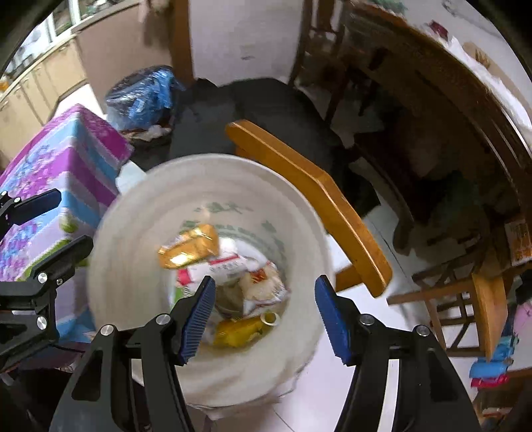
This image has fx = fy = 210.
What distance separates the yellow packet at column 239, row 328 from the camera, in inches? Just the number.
11.5

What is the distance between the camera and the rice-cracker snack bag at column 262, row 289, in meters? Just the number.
0.299

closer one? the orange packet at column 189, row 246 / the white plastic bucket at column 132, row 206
white plastic bucket

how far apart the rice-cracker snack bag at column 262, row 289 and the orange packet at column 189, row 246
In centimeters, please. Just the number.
13.8

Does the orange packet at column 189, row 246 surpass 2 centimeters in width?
yep

